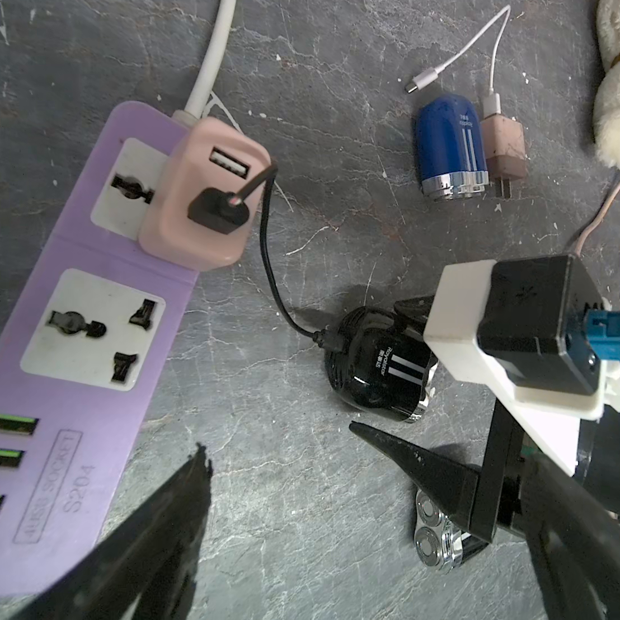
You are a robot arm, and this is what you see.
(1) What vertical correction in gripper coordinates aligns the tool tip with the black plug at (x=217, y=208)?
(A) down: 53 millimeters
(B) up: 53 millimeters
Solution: (B) up: 53 millimeters
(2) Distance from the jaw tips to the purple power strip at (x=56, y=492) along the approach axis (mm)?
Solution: 17 millimeters
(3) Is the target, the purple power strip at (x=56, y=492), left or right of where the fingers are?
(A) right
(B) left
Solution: (B) left
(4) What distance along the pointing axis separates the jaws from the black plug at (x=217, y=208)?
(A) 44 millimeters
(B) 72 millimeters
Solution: (A) 44 millimeters
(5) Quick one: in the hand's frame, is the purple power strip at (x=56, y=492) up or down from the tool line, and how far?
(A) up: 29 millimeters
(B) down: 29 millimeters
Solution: (B) down: 29 millimeters
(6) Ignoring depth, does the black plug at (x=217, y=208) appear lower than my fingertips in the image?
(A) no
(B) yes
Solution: (A) no
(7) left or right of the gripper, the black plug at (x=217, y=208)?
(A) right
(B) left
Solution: (B) left
